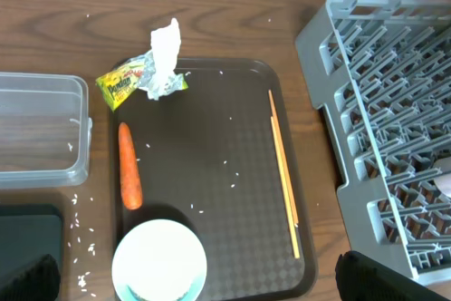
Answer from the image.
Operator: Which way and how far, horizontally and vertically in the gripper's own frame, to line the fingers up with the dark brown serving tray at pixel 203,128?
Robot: right by 0.7 cm, down by 9.2 cm
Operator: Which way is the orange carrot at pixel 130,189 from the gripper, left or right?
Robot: left
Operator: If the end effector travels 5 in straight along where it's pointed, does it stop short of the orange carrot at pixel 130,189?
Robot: yes
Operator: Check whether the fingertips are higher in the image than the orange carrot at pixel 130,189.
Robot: no
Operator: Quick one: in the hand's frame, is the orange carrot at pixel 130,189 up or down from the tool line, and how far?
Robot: down by 14.1 cm
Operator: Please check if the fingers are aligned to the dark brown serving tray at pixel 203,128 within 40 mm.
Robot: no
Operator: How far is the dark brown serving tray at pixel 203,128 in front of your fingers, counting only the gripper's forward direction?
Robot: 39.7 cm
